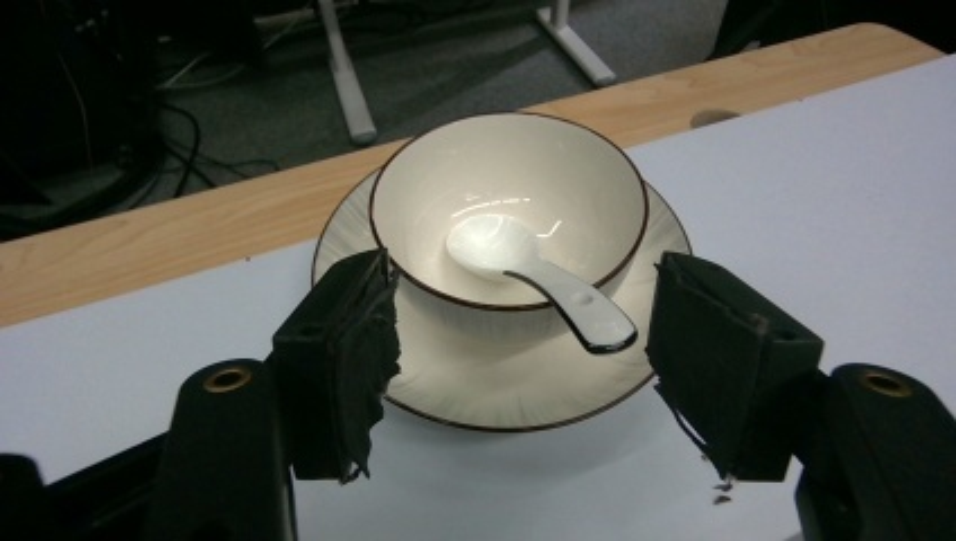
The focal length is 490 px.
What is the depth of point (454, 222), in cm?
24.4
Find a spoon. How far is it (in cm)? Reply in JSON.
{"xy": [490, 242], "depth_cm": 24.1}
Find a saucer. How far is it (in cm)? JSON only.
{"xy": [476, 384], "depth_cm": 20.9}
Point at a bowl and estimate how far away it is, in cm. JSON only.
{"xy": [526, 165], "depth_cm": 24.3}
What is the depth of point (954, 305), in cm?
24.7
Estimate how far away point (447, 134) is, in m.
0.233
